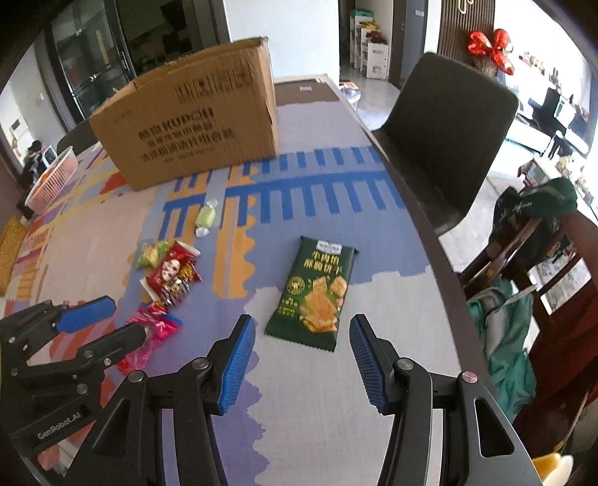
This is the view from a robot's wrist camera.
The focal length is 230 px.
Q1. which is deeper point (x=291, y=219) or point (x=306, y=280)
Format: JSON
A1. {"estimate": "point (x=291, y=219)"}

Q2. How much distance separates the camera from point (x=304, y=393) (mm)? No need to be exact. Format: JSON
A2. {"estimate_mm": 143}

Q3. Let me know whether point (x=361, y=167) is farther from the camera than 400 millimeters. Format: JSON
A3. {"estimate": false}

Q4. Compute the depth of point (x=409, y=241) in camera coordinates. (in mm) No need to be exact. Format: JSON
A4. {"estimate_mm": 200}

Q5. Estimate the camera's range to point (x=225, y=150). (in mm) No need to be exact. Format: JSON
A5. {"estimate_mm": 250}

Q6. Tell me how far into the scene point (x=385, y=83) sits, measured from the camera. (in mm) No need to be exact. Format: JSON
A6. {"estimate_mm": 2451}

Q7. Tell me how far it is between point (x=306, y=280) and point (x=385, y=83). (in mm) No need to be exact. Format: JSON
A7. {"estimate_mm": 3597}

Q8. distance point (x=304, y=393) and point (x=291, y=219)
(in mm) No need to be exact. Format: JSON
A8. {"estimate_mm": 155}

